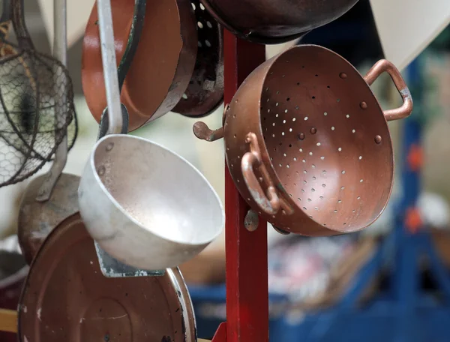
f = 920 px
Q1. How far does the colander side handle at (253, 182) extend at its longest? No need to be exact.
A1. about 10 cm

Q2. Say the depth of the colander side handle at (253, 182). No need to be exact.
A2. about 104 cm

